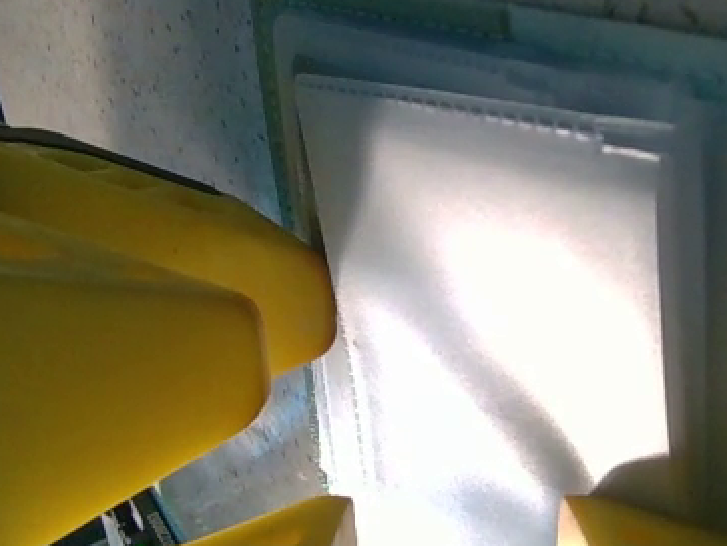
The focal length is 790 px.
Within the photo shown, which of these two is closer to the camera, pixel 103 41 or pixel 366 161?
pixel 366 161

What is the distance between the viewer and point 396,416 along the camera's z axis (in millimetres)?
123

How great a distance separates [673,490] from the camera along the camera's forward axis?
0.082m

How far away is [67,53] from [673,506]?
0.968 feet

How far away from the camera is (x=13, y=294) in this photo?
0.078 metres

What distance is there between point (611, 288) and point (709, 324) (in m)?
0.010

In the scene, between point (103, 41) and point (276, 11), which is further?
point (103, 41)

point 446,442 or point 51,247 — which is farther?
point 446,442

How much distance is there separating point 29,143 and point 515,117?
9.8cm

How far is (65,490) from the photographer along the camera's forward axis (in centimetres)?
8.3

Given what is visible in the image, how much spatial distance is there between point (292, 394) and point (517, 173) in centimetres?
12.6

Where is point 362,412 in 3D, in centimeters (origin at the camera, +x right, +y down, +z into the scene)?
(0.0, 2.3, 13.2)

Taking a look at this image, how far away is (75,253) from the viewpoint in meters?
0.092

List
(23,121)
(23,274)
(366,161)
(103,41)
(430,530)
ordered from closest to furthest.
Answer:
(23,274), (366,161), (430,530), (103,41), (23,121)

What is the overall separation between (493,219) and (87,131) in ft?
0.885

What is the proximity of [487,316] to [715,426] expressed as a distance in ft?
0.096

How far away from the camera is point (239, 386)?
0.093 meters

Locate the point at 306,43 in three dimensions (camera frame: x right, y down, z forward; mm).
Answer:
(-8, -35, 119)

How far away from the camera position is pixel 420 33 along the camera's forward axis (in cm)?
9.8

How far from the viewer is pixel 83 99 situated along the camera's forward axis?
12.14 inches

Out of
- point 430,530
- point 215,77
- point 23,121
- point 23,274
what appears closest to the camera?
point 23,274

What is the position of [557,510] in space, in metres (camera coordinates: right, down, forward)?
(0.024, 0.030, 0.098)

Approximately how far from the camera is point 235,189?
188 millimetres
